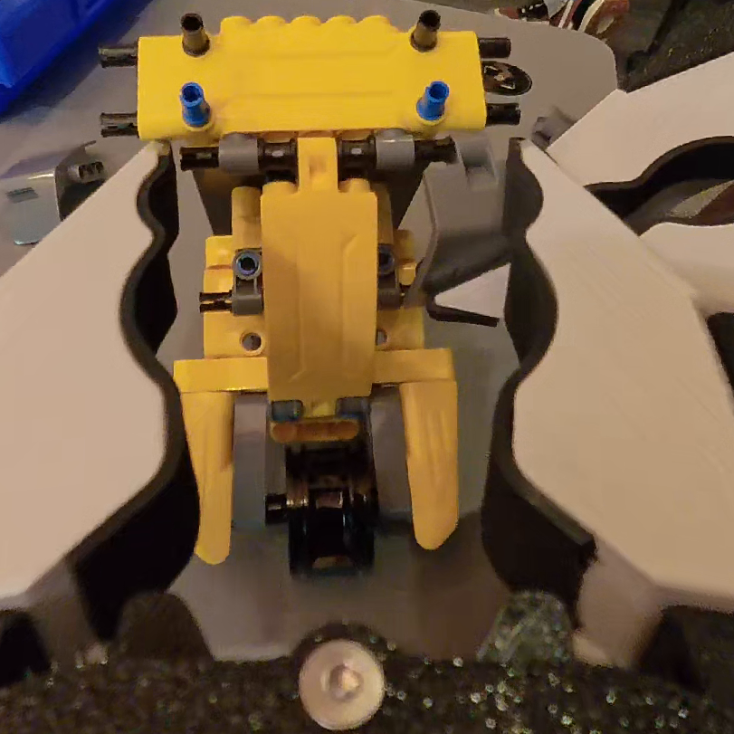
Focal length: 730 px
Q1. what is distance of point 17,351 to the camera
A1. 85 mm.

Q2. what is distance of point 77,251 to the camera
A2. 99 mm.

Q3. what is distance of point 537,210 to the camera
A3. 112 mm.

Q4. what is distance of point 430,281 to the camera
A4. 160 mm.

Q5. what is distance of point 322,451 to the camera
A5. 177 mm.

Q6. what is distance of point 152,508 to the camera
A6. 72 mm.

